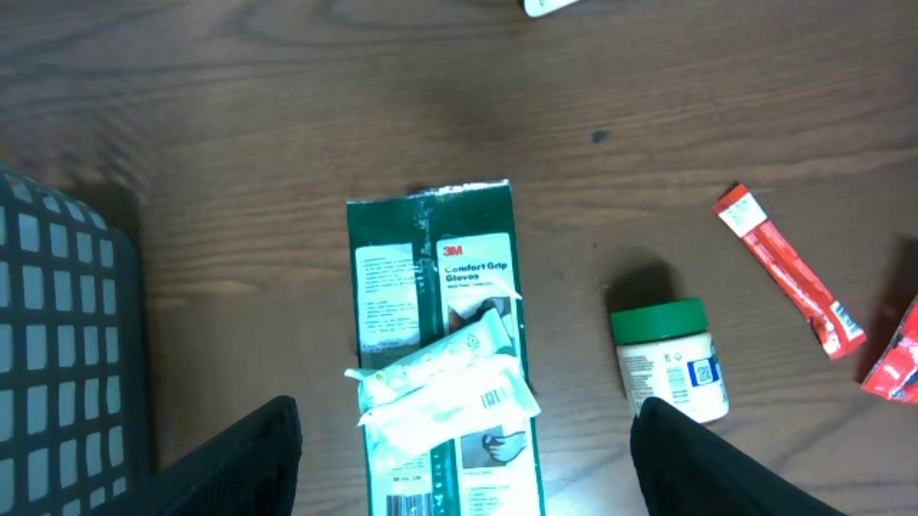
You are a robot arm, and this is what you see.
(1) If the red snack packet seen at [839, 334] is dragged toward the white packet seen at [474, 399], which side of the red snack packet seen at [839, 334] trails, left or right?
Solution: Right.
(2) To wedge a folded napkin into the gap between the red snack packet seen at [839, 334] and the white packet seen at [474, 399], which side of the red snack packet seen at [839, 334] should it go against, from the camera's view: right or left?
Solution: Left.
